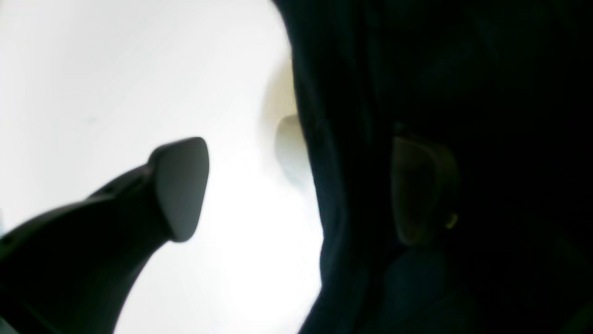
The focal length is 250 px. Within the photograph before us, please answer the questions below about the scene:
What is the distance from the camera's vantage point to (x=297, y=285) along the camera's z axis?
12.9cm

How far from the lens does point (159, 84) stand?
132mm

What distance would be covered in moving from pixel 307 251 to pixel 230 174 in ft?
0.18

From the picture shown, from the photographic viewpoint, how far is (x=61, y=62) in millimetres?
148

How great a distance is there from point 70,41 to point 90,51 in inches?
0.67

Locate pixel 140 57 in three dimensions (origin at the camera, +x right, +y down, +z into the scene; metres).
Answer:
(-0.085, -0.059, 0.132)

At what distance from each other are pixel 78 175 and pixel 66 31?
8.7cm

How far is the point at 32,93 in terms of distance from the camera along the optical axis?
0.16 meters

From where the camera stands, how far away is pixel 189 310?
0.516ft

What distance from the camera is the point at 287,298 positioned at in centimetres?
13.2

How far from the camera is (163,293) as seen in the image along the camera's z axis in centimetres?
16.2

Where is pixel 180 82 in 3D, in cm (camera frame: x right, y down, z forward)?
(-6.2, -4.4, 12.9)

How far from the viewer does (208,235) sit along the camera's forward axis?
14.0 cm

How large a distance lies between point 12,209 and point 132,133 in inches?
6.13

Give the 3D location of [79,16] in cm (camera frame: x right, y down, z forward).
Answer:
(-12.5, -8.6, 13.9)

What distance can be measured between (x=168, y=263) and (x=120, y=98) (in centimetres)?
10.1

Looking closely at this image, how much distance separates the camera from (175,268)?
15.4cm

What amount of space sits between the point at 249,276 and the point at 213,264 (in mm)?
23
